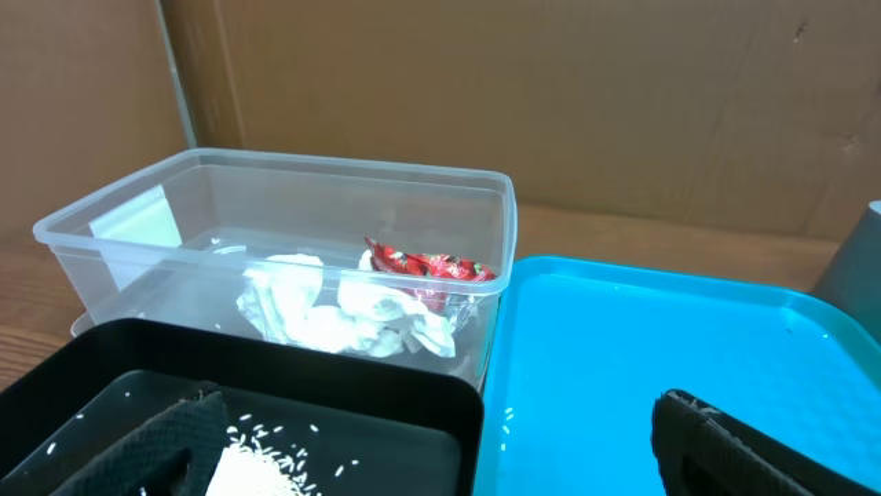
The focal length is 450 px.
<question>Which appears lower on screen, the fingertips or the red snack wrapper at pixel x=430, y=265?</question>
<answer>The fingertips.</answer>
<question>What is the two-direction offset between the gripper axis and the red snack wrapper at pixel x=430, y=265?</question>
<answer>Left: 0.9 cm, then down: 9.0 cm.</answer>
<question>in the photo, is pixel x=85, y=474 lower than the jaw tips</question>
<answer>Yes.</answer>
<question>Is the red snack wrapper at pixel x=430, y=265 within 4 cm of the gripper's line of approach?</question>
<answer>No</answer>
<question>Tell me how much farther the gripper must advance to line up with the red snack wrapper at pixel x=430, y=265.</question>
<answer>Approximately 23.3 cm.</answer>
